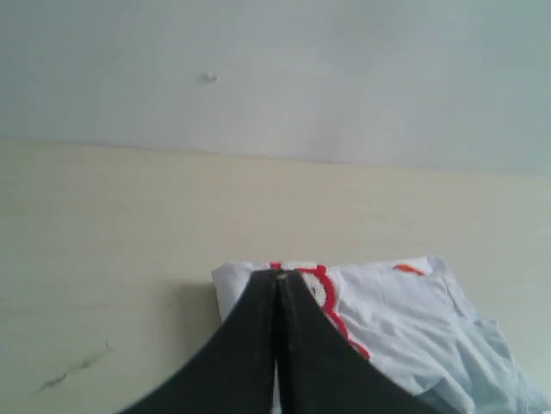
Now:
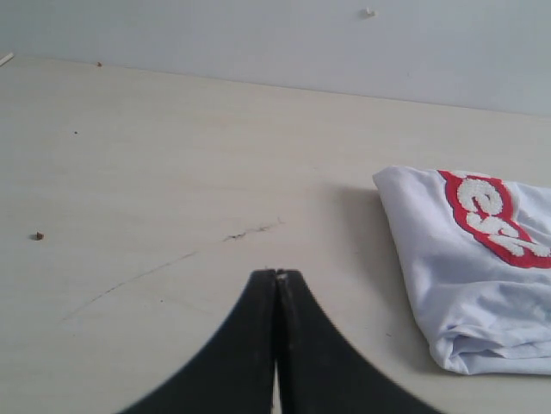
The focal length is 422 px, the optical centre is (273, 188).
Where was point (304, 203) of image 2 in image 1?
[138, 316]
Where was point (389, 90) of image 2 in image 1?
[236, 154]
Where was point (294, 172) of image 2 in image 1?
[129, 273]
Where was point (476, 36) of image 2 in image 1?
[310, 108]
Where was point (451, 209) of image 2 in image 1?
hidden
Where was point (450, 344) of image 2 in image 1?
out of view
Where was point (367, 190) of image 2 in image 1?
[206, 285]
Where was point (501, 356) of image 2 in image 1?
out of view
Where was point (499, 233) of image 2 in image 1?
hidden
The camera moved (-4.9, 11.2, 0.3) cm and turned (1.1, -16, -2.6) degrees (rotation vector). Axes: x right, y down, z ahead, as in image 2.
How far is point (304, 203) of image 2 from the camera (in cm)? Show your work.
Match in image 1: (138, 316)
Lens distortion: small
Without the rotation = (138, 316) rotated by (-1.1, 16, 2.6) degrees = (254, 315)
Parallax in y = 315 - 203 = 112 px
Pixels from centre = 315 - 188 = 127 px
Depth = (focal length · move down - pixels from centre · move ahead) / parallax = (422 · 11.2 - 127 · 0.3) / 112 = (4726.4 - 38.1) / 112 = 4688.3 / 112 = 41.9 cm
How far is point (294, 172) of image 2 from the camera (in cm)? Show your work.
Match in image 1: (129, 273)
Lens distortion: small
Without the rotation = (129, 273) rotated by (-1.1, 16, 2.6) degrees = (248, 273)
Parallax in y = 273 - 172 = 101 px
Pixels from centre = 273 - 188 = 85 px
Depth = (focal length · move down - pixels from centre · move ahead) / parallax = (422 · 11.2 - 85 · 0.3) / 101 = (4726.4 - 25.5) / 101 = 4700.9 / 101 = 46.5 cm
